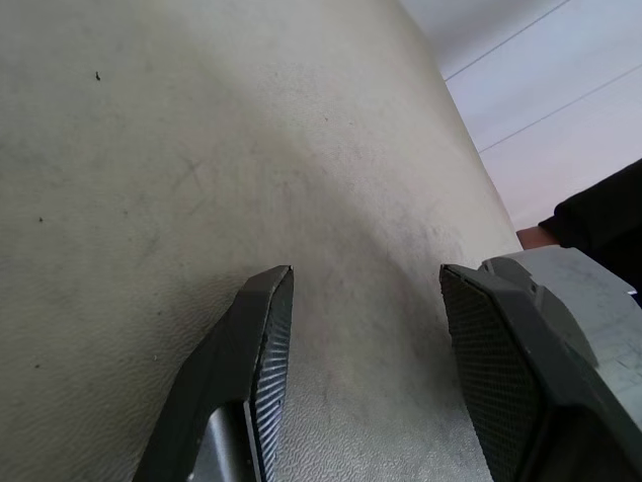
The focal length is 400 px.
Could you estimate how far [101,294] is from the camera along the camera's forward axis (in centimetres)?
7.1

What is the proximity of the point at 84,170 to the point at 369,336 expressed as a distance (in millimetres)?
94

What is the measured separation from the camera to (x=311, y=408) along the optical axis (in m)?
0.096

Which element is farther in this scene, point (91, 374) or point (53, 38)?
point (53, 38)

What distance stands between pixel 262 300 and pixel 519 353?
0.051 metres

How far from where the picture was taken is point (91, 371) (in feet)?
0.213

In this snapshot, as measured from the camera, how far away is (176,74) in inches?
4.54

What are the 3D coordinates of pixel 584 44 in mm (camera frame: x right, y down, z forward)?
(587, -440, 871)

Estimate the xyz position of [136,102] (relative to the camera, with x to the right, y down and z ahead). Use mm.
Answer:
(-45, -34, 98)

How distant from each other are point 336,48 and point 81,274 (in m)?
0.239

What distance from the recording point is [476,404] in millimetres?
89

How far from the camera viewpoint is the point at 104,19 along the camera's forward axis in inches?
4.02

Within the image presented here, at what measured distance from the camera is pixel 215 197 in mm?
105

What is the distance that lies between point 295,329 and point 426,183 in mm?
209

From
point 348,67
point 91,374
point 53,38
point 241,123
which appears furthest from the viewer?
point 348,67

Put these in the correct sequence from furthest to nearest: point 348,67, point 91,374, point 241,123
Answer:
point 348,67, point 241,123, point 91,374

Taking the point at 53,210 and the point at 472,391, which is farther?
the point at 472,391

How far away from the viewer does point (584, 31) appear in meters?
0.851

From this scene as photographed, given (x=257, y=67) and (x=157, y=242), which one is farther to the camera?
(x=257, y=67)

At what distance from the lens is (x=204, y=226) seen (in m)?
0.097

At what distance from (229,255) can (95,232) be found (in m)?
0.032

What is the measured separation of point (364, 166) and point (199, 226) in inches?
4.74

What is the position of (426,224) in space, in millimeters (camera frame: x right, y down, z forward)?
(64, -10, 240)
